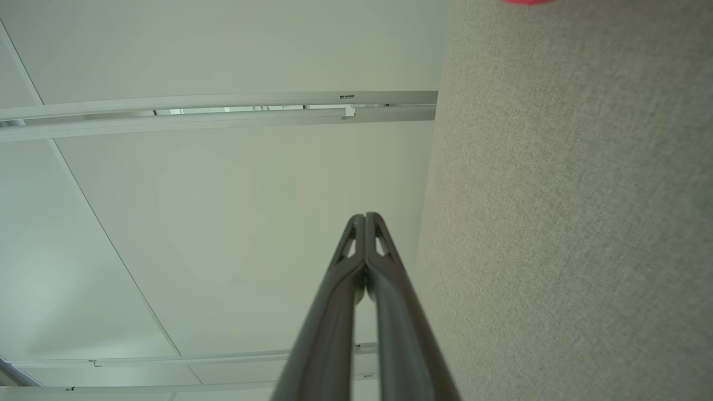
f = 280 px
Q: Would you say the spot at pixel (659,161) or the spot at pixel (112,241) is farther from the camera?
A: The spot at pixel (112,241) is the farther one.
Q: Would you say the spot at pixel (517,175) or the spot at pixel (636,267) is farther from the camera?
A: The spot at pixel (517,175) is the farther one.
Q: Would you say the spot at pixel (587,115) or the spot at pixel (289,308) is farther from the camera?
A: The spot at pixel (289,308) is the farther one.
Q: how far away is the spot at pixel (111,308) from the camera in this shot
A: It's 37.3 inches away.
